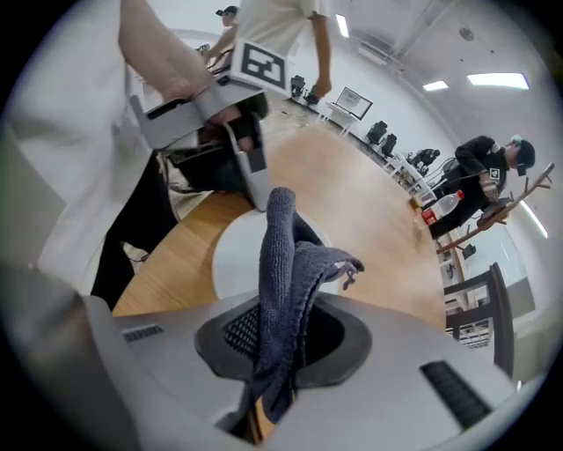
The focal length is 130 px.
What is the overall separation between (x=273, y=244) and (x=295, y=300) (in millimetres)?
37

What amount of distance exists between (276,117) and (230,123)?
3.40 metres

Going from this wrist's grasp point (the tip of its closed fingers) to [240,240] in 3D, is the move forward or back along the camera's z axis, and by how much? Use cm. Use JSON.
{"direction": "forward", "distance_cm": 4.0}

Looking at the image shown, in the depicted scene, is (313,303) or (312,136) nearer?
(313,303)

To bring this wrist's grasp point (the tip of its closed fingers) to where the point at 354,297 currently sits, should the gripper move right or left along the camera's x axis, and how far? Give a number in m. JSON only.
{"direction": "right", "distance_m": 0.109}

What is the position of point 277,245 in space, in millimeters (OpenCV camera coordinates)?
(-4, 13, 82)

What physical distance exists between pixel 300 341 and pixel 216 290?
9.0 centimetres

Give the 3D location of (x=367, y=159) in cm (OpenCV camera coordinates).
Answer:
(39.2, -30.0, 52.8)

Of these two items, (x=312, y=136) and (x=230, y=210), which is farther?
(x=312, y=136)

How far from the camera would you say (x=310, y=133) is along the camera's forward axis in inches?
16.60

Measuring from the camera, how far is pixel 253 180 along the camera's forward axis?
0.439ft

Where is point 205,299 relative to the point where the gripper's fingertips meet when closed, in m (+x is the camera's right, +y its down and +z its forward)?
(-0.069, 0.021, 0.003)

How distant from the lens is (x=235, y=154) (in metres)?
0.12

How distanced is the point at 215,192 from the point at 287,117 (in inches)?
144.49

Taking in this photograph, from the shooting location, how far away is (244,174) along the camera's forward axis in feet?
0.42

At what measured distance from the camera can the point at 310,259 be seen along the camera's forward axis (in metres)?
0.09

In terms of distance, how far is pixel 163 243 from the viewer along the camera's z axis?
4.59 inches

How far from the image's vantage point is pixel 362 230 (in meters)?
0.24

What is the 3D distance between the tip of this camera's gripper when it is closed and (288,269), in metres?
0.04

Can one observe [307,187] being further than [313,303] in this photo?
Yes

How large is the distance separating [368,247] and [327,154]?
0.29 m

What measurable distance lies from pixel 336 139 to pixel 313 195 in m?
0.44

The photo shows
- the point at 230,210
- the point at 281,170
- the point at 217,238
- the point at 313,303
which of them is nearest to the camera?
the point at 313,303

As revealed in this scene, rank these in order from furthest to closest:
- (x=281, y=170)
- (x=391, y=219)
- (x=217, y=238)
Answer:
(x=391, y=219)
(x=281, y=170)
(x=217, y=238)

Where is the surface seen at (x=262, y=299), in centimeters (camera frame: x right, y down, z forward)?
(-1.3, 4.7, 7.6)

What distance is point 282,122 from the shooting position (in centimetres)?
249.5

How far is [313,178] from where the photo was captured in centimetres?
27.2
